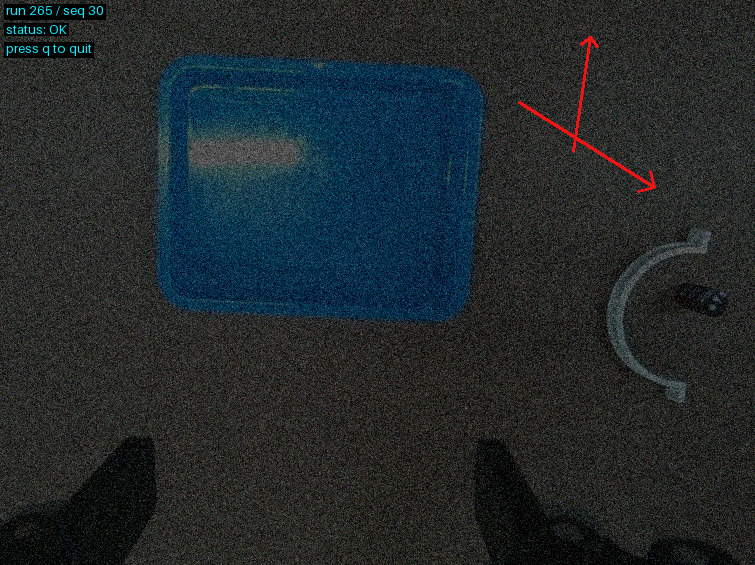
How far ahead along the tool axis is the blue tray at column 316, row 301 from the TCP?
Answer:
43.1cm
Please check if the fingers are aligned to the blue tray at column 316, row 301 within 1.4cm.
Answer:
No
